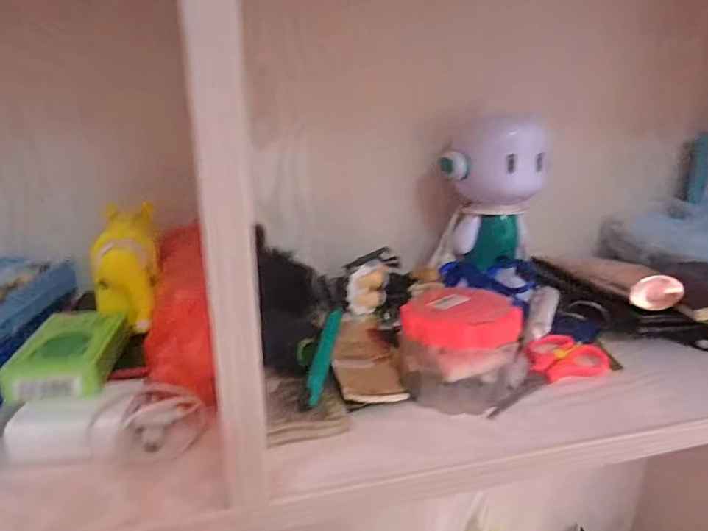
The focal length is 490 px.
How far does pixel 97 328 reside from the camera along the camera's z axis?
305mm

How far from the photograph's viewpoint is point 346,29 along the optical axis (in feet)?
1.88

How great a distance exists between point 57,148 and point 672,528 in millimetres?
988

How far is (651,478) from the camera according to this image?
79.0 cm

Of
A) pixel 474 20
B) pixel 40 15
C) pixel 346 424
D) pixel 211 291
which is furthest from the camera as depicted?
pixel 474 20

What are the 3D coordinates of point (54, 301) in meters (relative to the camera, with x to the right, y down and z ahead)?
(-0.229, 0.027, 0.376)

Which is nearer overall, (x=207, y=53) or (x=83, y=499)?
(x=207, y=53)

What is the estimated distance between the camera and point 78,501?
9.46 inches

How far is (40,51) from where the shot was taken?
382 millimetres

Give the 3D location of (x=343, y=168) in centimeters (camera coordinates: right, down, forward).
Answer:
(-1.3, -11.6, 58.6)

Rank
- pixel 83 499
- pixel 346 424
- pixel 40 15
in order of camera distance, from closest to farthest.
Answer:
pixel 83 499
pixel 346 424
pixel 40 15

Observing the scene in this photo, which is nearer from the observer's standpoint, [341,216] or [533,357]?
[533,357]

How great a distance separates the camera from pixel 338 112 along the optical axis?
1.927 ft

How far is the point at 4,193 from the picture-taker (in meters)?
0.39

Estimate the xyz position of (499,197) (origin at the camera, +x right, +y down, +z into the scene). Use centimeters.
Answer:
(13.1, -6.1, 44.2)

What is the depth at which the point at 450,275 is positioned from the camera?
464 mm

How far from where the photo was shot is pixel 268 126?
22.92 inches

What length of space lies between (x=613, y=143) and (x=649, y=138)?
37 millimetres

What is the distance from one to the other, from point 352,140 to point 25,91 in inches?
12.83

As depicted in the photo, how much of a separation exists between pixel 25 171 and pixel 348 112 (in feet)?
1.11

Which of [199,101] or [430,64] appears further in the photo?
[430,64]

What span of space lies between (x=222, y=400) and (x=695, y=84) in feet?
1.87

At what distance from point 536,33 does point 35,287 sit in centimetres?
54.1
